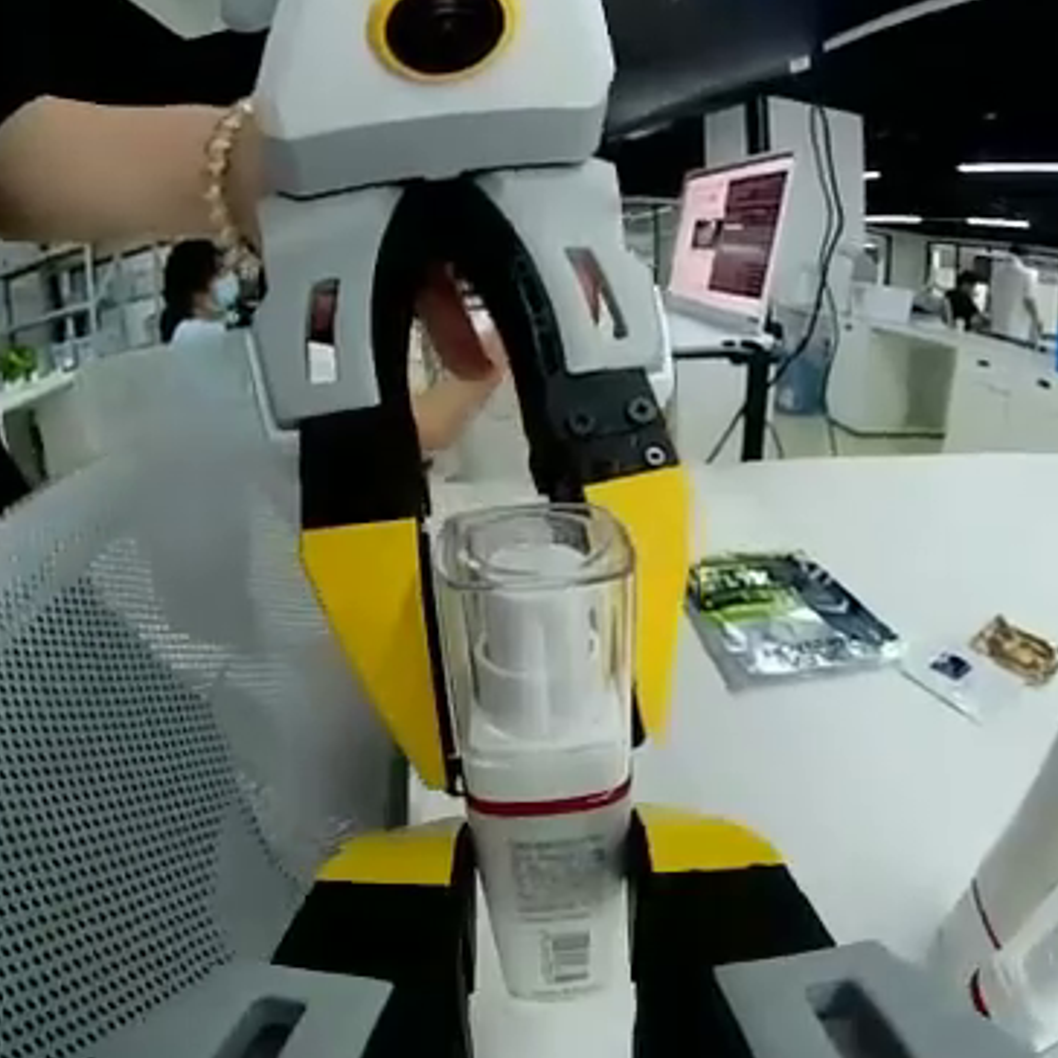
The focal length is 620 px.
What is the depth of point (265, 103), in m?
0.092
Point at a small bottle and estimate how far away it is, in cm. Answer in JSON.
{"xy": [539, 574], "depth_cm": 8.5}
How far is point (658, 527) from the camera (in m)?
0.111
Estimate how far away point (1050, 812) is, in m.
0.120
